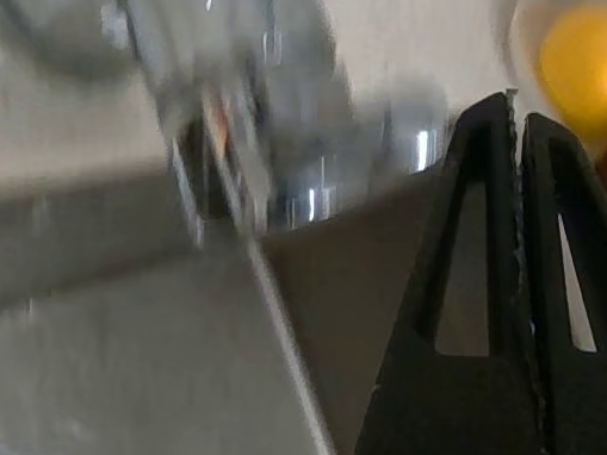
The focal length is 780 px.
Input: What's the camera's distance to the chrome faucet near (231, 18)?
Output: About 18.2 cm from the camera.
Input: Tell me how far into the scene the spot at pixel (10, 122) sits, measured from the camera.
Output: About 21.9 cm from the camera.
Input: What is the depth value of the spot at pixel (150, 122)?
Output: 24.9 cm or so.
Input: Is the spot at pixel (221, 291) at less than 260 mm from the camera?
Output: No.
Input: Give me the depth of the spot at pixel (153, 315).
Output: Roughly 48.8 cm from the viewpoint.
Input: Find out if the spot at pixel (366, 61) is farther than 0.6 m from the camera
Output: No.
